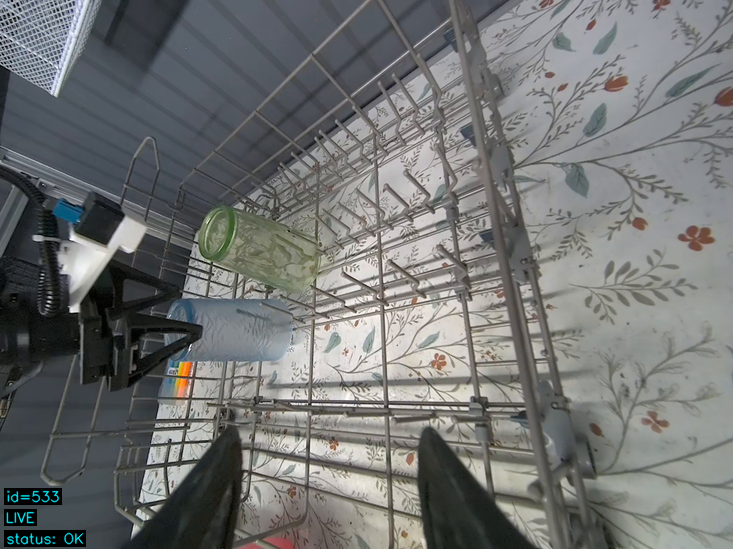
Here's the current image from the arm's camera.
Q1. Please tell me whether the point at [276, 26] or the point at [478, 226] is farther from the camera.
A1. The point at [276, 26]

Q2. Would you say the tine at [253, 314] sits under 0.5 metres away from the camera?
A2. Yes

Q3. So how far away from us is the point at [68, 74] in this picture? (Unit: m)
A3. Roughly 0.339 metres

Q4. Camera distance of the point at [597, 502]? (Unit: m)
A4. Roughly 0.238 metres

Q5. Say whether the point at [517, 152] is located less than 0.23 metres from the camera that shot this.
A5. No

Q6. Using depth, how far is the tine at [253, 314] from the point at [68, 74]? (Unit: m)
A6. Roughly 0.368 metres

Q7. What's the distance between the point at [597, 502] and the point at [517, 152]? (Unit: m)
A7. Roughly 0.288 metres

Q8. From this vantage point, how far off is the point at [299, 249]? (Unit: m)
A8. Roughly 0.382 metres

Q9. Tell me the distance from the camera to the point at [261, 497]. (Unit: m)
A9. Roughly 0.416 metres

